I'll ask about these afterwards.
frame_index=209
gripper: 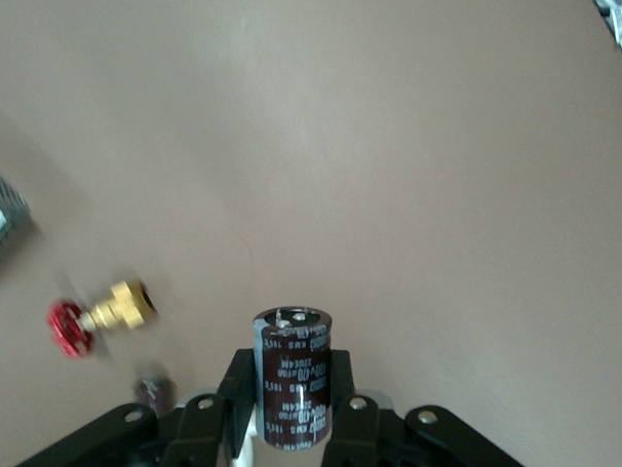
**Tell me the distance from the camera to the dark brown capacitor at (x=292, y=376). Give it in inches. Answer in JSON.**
{"answer_in": 5.4}

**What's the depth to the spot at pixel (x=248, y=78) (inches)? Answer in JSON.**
{"answer_in": 13.6}

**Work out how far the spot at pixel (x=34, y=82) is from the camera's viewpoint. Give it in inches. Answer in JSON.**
{"answer_in": 14.3}

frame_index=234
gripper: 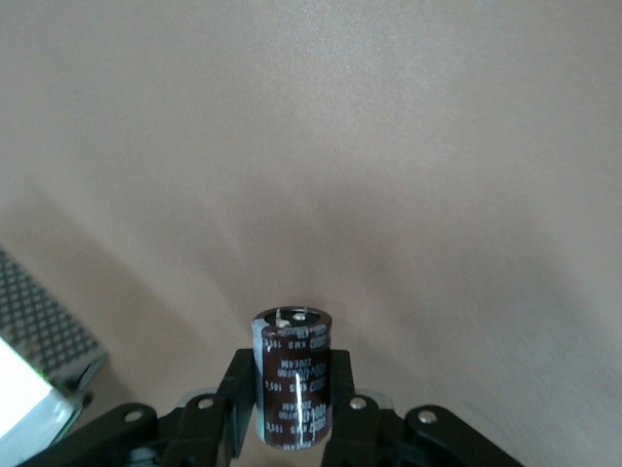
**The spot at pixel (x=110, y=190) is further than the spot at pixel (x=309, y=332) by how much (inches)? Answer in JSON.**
{"answer_in": 2.5}

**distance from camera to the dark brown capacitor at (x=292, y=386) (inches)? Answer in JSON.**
{"answer_in": 5.5}

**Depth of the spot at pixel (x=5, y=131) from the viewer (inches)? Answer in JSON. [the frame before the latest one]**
{"answer_in": 14.4}

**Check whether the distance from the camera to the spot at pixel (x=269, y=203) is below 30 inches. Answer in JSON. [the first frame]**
{"answer": true}

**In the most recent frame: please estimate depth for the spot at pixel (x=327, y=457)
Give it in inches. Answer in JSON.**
{"answer_in": 3.4}

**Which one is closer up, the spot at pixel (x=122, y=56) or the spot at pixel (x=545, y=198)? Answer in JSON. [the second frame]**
{"answer": "spot at pixel (x=545, y=198)"}

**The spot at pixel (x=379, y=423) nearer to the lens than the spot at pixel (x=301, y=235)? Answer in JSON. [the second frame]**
{"answer": true}

